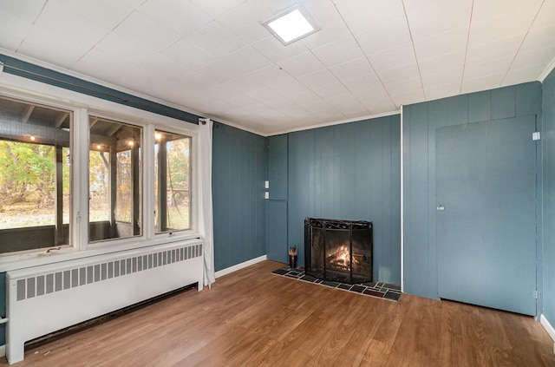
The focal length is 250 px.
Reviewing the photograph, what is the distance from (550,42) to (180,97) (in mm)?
3546

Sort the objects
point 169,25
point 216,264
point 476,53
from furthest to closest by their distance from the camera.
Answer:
point 216,264 → point 476,53 → point 169,25

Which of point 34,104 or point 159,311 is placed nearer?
point 34,104

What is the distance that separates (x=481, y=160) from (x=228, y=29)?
3.06 m

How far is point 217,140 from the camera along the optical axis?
400 centimetres

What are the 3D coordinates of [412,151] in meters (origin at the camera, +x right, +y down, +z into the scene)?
(1.80, -0.43, 3.31)

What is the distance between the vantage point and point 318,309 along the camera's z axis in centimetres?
290

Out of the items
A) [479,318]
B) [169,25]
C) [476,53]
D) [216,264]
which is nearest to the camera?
[169,25]

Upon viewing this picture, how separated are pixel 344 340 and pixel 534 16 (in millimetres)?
2851

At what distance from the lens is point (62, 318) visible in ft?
7.39

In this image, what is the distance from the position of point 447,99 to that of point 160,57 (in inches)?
128

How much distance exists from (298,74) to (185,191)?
233 cm

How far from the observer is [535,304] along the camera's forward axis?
2.62m

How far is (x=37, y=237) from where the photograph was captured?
238cm

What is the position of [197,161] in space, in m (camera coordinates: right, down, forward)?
(-1.19, -0.32, 3.70)

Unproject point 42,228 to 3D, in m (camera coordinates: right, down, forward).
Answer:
(-2.28, 0.44, 2.41)

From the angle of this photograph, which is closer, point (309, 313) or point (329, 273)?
point (309, 313)

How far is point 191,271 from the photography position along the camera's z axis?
3.33 m

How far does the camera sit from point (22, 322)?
2051 millimetres

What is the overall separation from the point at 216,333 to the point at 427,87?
11.2 ft

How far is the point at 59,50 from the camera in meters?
2.05

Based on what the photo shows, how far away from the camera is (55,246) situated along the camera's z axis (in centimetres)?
244

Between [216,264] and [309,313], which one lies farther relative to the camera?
[216,264]
